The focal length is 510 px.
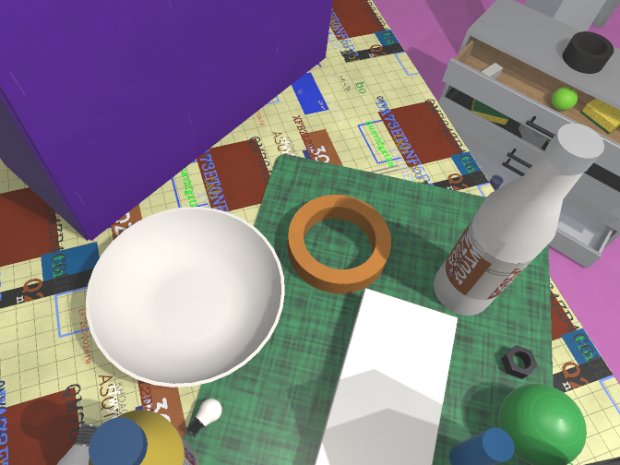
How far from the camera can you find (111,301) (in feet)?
1.55

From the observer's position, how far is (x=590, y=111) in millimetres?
1376

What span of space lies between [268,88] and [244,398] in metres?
0.38

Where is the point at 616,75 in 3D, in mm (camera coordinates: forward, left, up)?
(1360, -806, 414)

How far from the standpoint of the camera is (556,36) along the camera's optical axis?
1427 millimetres

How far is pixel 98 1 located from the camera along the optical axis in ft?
1.21

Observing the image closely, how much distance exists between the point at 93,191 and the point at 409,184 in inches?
13.68

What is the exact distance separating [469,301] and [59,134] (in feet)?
1.30

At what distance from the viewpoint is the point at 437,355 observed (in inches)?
18.37

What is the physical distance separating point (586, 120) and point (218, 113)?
118.6 centimetres

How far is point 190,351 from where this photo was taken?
47.2cm

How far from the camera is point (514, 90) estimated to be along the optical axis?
1.32m

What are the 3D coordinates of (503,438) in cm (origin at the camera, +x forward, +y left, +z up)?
(38.3, -14.4, -15.4)

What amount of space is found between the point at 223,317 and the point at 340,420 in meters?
0.15

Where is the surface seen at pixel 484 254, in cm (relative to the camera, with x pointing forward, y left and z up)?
(42.8, -14.6, -1.8)

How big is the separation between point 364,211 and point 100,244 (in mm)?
285

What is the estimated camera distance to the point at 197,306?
49.6 centimetres

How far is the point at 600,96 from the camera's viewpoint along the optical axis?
1.32 m

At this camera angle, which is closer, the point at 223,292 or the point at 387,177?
the point at 223,292

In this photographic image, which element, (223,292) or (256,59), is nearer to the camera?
(223,292)
